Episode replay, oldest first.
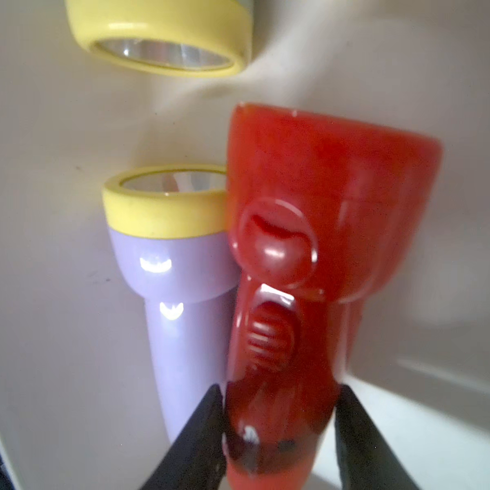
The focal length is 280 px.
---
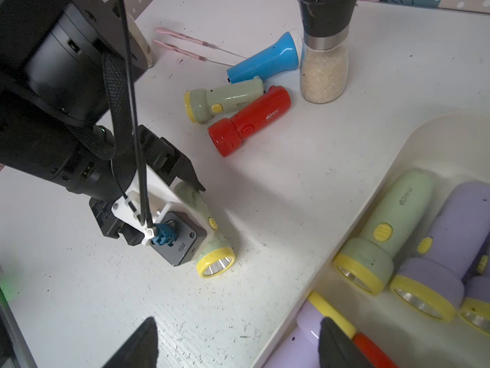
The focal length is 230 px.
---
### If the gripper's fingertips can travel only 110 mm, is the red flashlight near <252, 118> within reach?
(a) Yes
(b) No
b

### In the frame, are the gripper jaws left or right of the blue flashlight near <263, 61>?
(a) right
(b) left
b

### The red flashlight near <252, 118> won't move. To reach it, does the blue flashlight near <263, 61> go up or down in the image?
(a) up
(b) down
b

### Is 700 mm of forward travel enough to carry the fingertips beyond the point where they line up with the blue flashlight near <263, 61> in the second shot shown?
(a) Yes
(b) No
a

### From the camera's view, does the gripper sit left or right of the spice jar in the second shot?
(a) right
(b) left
b

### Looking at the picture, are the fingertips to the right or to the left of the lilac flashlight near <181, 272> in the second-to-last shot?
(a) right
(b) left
a

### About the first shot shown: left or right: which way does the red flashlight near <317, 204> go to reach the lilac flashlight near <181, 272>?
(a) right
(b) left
b

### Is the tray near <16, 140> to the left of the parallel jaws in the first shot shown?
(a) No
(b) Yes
b

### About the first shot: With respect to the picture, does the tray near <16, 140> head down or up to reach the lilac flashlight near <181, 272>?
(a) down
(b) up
a

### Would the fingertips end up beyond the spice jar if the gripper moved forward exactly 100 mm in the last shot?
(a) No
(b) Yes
a

